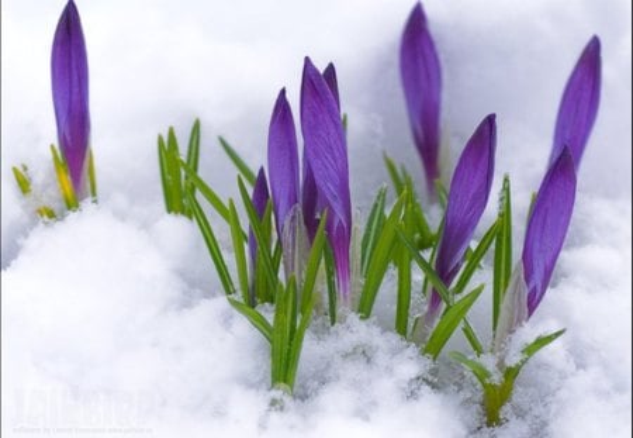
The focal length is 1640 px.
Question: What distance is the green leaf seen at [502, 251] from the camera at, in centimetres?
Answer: Somewhere near 47.0 centimetres.

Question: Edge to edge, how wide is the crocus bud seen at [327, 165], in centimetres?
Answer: Probably around 1.2 centimetres.

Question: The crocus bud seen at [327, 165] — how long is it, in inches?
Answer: close to 2.6 inches

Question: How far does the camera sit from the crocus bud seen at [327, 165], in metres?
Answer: It's roughly 0.450 metres from the lens.

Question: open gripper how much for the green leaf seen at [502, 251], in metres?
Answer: Roughly 0.004 metres.

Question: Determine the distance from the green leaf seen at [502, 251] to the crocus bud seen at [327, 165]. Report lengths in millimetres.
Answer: Straight line: 59 millimetres.

